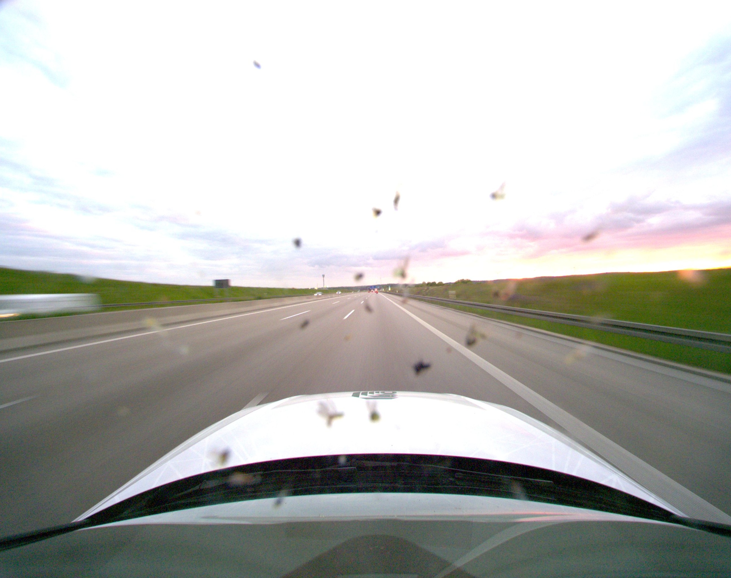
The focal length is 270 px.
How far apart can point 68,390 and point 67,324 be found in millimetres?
6933

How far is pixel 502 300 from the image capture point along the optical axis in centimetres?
1799

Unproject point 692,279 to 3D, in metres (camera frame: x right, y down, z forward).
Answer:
(10.11, -0.23, 8.59)

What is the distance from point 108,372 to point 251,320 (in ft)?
30.4

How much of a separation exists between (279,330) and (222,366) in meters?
5.12

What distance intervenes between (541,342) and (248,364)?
24.4ft

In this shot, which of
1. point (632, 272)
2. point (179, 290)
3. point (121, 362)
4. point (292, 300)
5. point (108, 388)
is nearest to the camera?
point (108, 388)

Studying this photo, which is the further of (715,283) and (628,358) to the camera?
(715,283)

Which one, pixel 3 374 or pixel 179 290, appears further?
pixel 179 290

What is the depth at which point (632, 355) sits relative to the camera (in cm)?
588

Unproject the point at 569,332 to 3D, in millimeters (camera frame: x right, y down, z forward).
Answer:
(6095, 1353, 8369)

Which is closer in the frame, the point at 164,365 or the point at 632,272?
the point at 164,365

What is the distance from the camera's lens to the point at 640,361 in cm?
543

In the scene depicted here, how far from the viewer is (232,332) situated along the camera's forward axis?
10409 mm

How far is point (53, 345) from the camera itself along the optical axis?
8.43 m

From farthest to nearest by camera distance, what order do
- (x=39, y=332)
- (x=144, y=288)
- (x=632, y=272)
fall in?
1. (x=144, y=288)
2. (x=632, y=272)
3. (x=39, y=332)

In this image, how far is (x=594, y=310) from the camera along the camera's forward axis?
10.3m

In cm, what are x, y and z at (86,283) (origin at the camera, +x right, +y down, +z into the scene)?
(-3553, -45, 3418)

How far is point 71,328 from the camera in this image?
9141mm

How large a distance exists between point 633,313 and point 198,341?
1391 centimetres

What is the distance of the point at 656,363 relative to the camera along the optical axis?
5.31 metres

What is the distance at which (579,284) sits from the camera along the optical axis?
12.5m

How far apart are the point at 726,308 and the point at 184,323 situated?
1957 cm
